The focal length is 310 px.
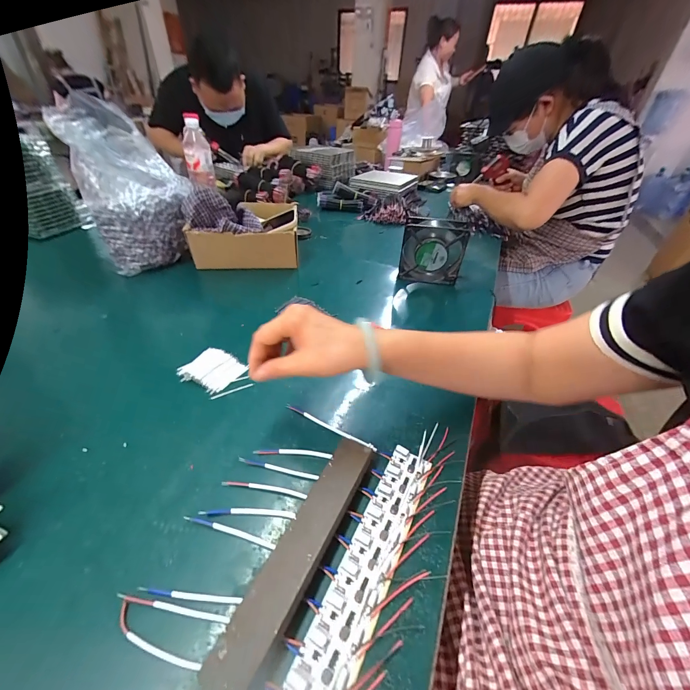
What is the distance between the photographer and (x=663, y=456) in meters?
0.187

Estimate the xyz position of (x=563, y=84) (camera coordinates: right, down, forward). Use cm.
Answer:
(60.0, -71.6, 84.3)

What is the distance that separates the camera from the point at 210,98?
107.6cm

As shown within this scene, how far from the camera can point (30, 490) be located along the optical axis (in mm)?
298

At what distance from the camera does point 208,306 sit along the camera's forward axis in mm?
716

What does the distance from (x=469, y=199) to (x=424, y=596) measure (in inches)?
43.84

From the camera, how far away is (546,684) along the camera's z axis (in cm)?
23.6

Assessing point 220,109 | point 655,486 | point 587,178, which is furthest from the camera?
point 220,109

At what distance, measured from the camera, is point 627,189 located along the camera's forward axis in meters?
0.849

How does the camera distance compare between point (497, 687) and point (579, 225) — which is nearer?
point (497, 687)

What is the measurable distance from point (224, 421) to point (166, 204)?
17.99 inches

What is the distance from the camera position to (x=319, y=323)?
0.287 meters

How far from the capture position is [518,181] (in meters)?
1.153

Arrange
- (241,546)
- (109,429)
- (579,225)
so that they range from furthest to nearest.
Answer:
(579,225) > (109,429) > (241,546)

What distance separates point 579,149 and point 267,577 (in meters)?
1.085

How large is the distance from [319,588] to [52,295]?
890 mm

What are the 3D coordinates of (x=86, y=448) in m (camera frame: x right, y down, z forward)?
(-0.279, 0.112, 0.331)

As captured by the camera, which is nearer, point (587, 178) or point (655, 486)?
point (655, 486)

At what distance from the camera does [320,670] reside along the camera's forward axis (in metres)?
0.209

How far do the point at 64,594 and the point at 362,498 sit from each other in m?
0.245

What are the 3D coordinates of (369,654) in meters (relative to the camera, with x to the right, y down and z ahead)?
(0.017, 0.218, 0.216)

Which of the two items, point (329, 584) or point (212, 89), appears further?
point (212, 89)

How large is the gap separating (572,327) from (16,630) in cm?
53.3
